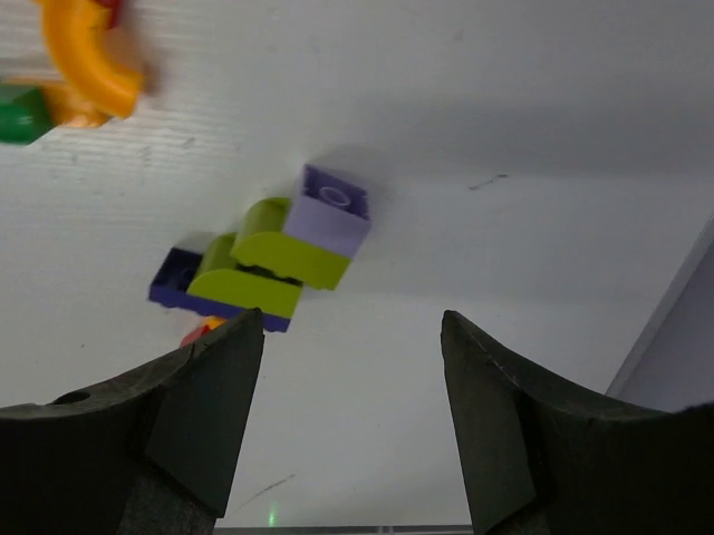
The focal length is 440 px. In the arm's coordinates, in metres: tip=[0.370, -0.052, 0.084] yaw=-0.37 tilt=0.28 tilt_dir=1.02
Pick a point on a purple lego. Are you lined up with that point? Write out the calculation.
Purple lego: pixel (328, 216)
Where the gripper would land: (349, 256)
Gap right in the image ≈ -0.007 m
Gap up in the image ≈ 0.018 m
Image right, in the arm's axes = (cos(yaw), sin(yaw)) = (cos(-0.37), sin(-0.37)) = (0.932, -0.362)
Image up, in the arm's axes = (-sin(yaw), cos(yaw)) = (0.362, 0.932)
Move = gap right × image right + gap up × image up = -0.007 × (0.932, -0.362) + 0.018 × (0.362, 0.932) = (0.000, 0.019) m
Goal = tip + move = (0.370, -0.052) + (0.000, 0.019) = (0.370, -0.033) m
Distance to move = √(0.000² + 0.019²) = 0.019 m
Lined up (within 0.02 m)? 0.019 < 0.02, so yes
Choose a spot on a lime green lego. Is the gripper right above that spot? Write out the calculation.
Lime green lego: pixel (261, 245)
Where the gripper would land: (349, 256)
Gap right in the image ≈ -0.035 m
Gap up in the image ≈ 0.006 m
Image right, in the arm's axes = (cos(yaw), sin(yaw)) = (cos(-0.37), sin(-0.37)) = (0.932, -0.362)
Image up, in the arm's axes = (-sin(yaw), cos(yaw)) = (0.362, 0.932)
Move = gap right × image right + gap up × image up = -0.035 × (0.932, -0.362) + 0.006 × (0.362, 0.932) = (-0.030, 0.018) m
Goal = tip + move = (0.370, -0.052) + (-0.030, 0.018) = (0.340, -0.034) m
Distance to move = √((-0.030)² + 0.018²) = 0.035 m
Lined up (within 0.02 m)? 0.035 ≥ 0.02, so no
